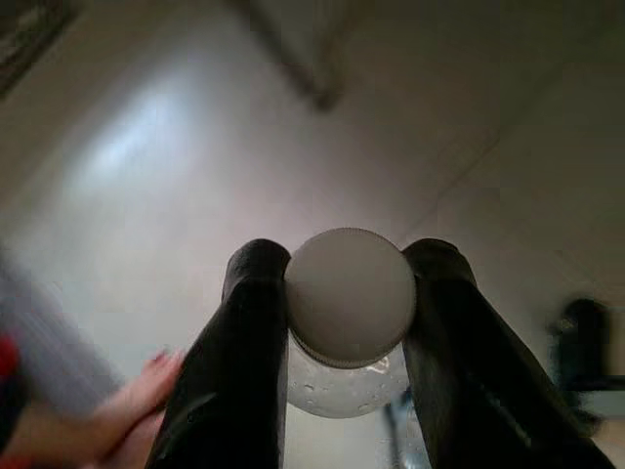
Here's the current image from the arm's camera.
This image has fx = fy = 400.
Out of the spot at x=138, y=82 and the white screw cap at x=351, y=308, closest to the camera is the white screw cap at x=351, y=308.
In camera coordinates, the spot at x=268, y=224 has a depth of 71 cm.
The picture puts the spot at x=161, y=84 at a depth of 83 cm.
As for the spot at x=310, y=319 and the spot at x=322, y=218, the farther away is the spot at x=322, y=218.
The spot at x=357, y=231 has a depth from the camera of 9 cm.
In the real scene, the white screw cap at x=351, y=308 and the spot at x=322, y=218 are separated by 61 cm, point to point.
